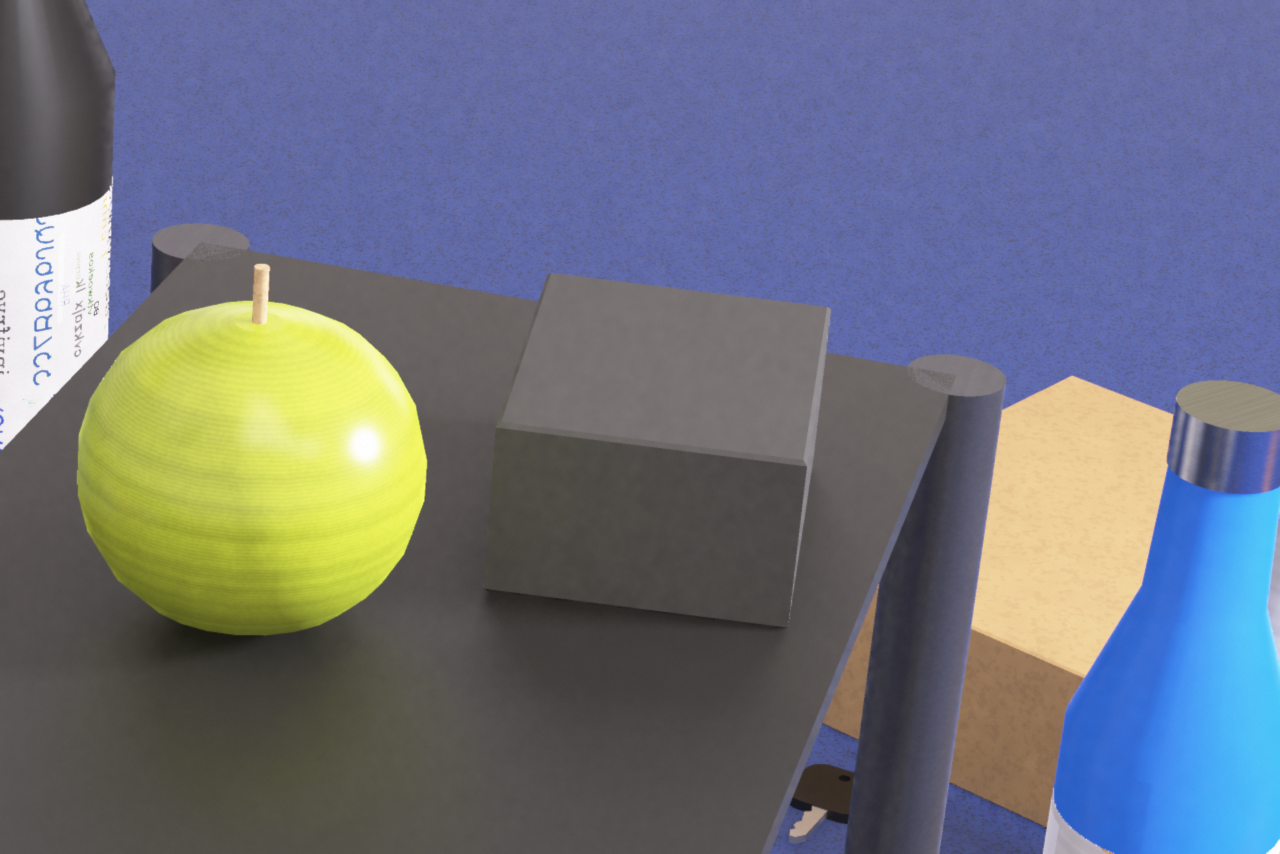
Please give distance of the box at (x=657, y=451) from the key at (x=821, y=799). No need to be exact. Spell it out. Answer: five hundred forty-one millimetres
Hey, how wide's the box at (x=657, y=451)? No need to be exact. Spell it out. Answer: fifty-six millimetres
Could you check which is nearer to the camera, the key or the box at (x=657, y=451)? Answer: the box
